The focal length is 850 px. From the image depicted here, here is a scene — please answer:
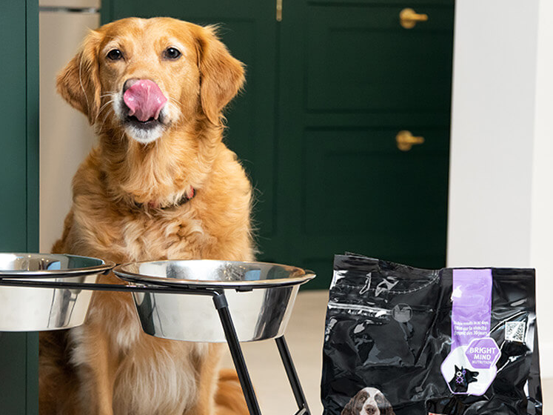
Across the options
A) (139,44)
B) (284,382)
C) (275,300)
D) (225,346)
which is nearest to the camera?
(275,300)

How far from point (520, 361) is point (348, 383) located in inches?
9.6

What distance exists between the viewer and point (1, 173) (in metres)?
1.38

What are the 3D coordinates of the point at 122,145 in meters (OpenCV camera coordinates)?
(-0.29, -0.12, 1.56)

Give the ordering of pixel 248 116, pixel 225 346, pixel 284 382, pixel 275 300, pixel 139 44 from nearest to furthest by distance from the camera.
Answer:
pixel 275 300
pixel 139 44
pixel 225 346
pixel 284 382
pixel 248 116

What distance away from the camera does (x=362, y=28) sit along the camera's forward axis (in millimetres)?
3791

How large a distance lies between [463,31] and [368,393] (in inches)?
67.4

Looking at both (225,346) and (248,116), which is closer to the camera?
(225,346)

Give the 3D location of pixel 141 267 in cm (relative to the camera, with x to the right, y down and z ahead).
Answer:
(-20, 9, 126)

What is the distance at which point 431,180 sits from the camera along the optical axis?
13.1ft

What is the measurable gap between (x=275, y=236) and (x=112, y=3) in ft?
4.01

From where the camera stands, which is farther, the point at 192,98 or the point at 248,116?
the point at 248,116

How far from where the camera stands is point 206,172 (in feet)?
5.23

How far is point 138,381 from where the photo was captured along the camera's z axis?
161 cm

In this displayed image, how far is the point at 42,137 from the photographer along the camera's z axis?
3.17 meters

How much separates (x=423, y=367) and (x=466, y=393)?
0.22ft

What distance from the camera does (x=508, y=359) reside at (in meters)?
1.25

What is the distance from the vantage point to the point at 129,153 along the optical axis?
1536 mm

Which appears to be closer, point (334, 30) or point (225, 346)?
point (225, 346)

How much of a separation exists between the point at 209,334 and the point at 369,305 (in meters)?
0.28

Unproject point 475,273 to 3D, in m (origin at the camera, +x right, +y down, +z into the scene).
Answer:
(0.29, 0.10, 1.27)

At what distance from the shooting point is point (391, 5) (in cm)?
384

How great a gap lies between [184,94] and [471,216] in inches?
54.4
